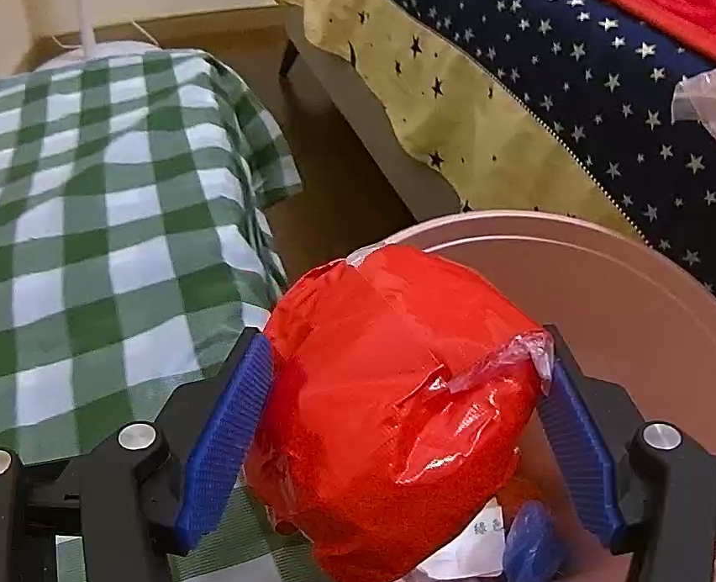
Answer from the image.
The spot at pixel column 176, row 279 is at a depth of 0.24 m.
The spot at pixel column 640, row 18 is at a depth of 0.27 m.
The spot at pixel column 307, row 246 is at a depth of 0.80 m.
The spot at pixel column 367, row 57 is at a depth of 0.63 m.
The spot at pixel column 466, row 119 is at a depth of 0.43 m.
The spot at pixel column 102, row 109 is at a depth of 0.37 m.
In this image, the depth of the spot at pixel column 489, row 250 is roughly 0.31 m.
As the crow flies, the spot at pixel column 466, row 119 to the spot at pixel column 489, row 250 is 0.17 m.
